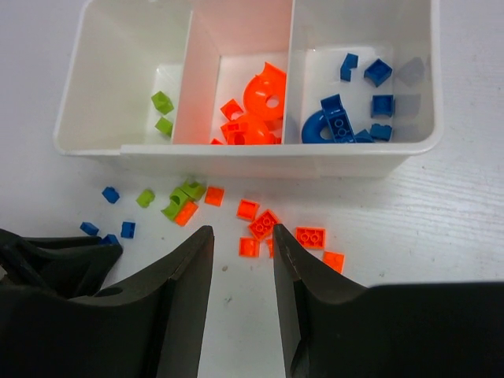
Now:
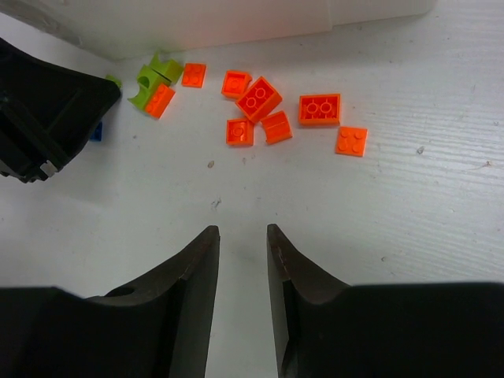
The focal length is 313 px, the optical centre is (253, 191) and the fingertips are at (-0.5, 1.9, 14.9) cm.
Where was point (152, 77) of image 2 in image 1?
[182, 197]
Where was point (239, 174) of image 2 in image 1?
[247, 278]
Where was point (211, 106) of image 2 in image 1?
[227, 222]
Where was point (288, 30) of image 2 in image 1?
[289, 176]
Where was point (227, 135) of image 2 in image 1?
[240, 248]
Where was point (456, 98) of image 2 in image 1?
[406, 239]
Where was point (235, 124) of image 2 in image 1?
[246, 241]
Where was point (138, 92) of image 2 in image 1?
[169, 204]
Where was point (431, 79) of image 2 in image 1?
[389, 222]
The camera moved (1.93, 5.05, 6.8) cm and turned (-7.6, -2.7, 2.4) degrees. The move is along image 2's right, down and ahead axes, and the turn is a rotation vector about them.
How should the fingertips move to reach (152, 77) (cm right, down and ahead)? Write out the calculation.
Match in image 1: (182, 197)
Lens distortion: small
With the camera's turn undone = (182, 197) rotated by (7.6, 2.7, -2.4) degrees = (196, 158)
Disparity in y = 158 - 77 = 81 px
Pixels from centre = 158 - 191 = -33 px
Depth = (focal length * move down - pixels from centre * move ahead) / disparity = (313 * 5.05 - (-33) * 6.8) / 81 = (1580.65 - (-224.4)) / 81 = 1805.05 / 81 = 22.3 cm
Right of the camera: about -7.3 cm
Down from the camera: about -8.2 cm
Offset = (right, down, depth) - fingertips = (-7.3, -8.2, 22.3) - (-0.5, 1.9, 14.9) = (-6.8, -10.1, 7.4) cm
If I closed now, would that point be between the fingertips? no
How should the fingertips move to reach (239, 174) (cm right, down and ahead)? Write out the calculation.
Match in image 1: (247, 278)
Lens distortion: small
With the camera's turn undone = (247, 278) rotated by (7.6, 2.7, -2.4) degrees = (264, 235)
Disparity in y = 235 - 174 = 61 px
Pixels from centre = 235 - 191 = 44 px
Depth = (focal length * move down - pixels from centre * move ahead) / disparity = (313 * 5.05 - 44 * 6.8) / 61 = (1580.65 - 299.2) / 61 = 1281.45 / 61 = 21.0 cm
Right of the camera = (x - centre x) * depth / focal length = (239 - 253) * 21.0 / 313 = -0.9 cm
Down from the camera = (y - centre y) * depth / focal length = (174 - 191) * 21.0 / 313 = -1.1 cm
Offset = (right, down, depth) - fingertips = (-0.9, -1.1, 21.0) - (-0.5, 1.9, 14.9) = (-0.4, -3.0, 6.1) cm
If I closed now, would that point be between the fingertips? no
